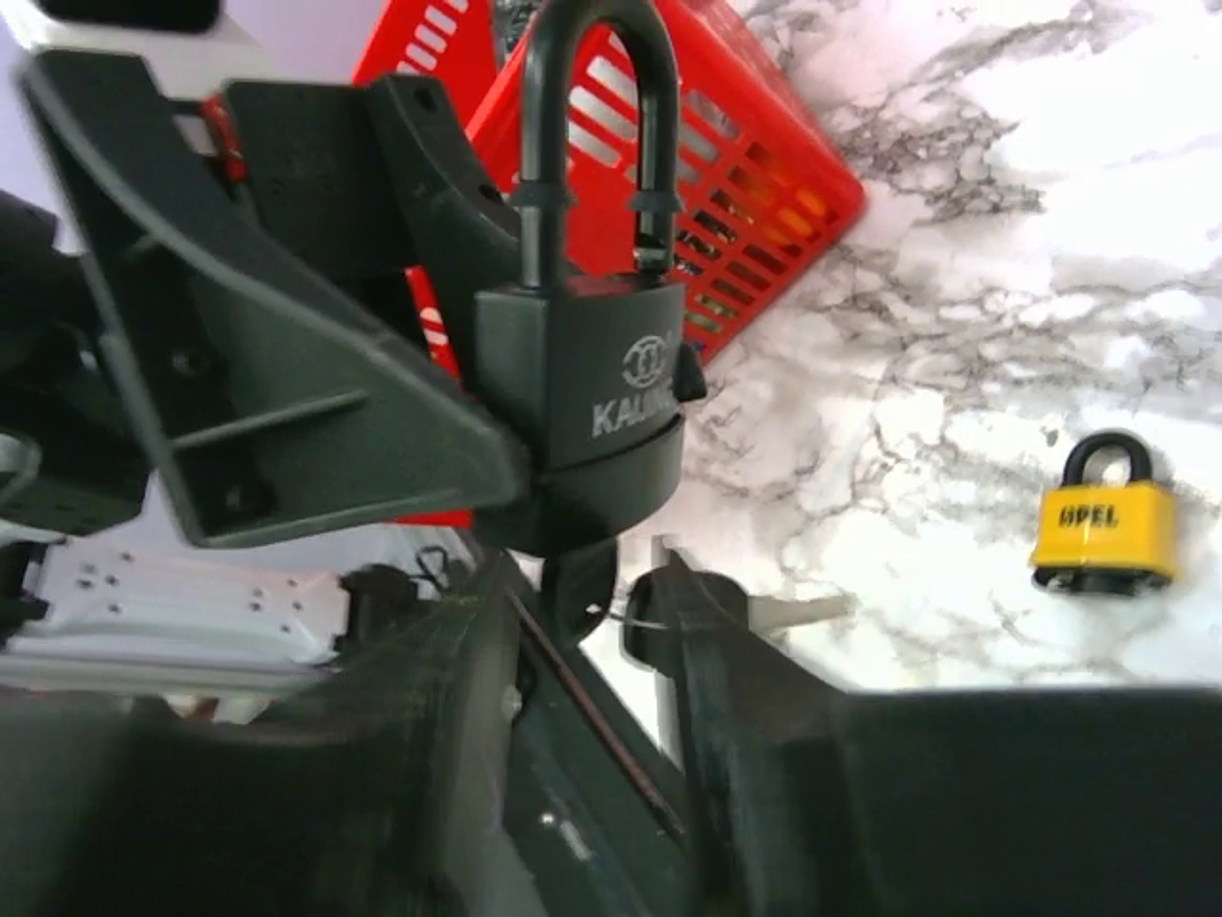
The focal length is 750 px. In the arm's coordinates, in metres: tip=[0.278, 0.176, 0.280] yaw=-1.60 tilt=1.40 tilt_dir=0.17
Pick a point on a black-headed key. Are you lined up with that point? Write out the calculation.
Black-headed key: pixel (577, 570)
Going straight down, the gripper lands at: (585, 561)
Gap right in the picture ≈ -0.005 m
Gap up in the picture ≈ -0.001 m
Picture right, in the arm's axes = (cos(yaw), sin(yaw)) = (cos(-1.60), sin(-1.60)) = (-0.029, -1.000)
Picture up, in the arm's axes = (-sin(yaw), cos(yaw)) = (1.000, -0.029)
Move = gap right × picture right + gap up × picture up = -0.005 × (-0.029, -1.000) + (-0.001) × (1.000, -0.029) = (-0.001, 0.005) m
Goal = tip + move = (0.278, 0.176) + (-0.001, 0.005) = (0.277, 0.181) m
Length of the move = √((-0.001)² + 0.005²) = 0.005 m
Lined up (within 0.02 m)? 0.005 < 0.02, so yes
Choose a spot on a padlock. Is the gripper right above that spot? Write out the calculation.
Padlock: pixel (594, 392)
Going straight down, the gripper lands at: (585, 561)
Gap right in the picture ≈ 0.022 m
Gap up in the picture ≈ 0.022 m
Picture right, in the arm's axes = (cos(yaw), sin(yaw)) = (cos(-1.60), sin(-1.60)) = (-0.029, -1.000)
Picture up, in the arm's axes = (-sin(yaw), cos(yaw)) = (1.000, -0.029)
Move = gap right × picture right + gap up × picture up = 0.022 × (-0.029, -1.000) + 0.022 × (1.000, -0.029) = (0.021, -0.023) m
Goal = tip + move = (0.278, 0.176) + (0.021, -0.023) = (0.299, 0.153) m
Length of the move = √(0.021² + (-0.023)²) = 0.031 m
Lined up (within 0.02 m)? 0.031 ≥ 0.02, so no
